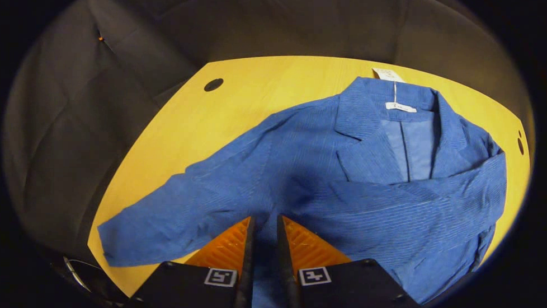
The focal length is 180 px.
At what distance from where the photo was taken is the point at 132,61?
0.327 metres

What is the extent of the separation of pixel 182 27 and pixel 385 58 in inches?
21.05

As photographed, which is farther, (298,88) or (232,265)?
(298,88)

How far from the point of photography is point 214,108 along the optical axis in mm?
325

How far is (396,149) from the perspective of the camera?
0.189 metres

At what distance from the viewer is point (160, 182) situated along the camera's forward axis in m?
0.253

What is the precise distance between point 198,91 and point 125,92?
0.853 ft

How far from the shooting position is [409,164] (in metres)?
0.172

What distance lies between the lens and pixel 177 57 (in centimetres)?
41.2

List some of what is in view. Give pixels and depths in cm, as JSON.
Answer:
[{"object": "white tag", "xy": [387, 74], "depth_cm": 27.1}, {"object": "blue jacket", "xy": [349, 168], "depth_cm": 19.1}, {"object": "yellow table", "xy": [237, 89], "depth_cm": 34.1}]

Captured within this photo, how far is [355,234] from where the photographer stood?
14.3 centimetres

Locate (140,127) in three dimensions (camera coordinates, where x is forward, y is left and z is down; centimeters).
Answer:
(48.9, 46.5, -10.2)

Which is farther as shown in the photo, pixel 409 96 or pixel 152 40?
pixel 152 40

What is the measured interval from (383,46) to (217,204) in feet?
1.514

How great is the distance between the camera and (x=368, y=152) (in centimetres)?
19.7

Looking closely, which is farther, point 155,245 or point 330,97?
point 330,97

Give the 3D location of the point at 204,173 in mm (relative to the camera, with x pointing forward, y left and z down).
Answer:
(232, 94, 31)

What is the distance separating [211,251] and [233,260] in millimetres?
17
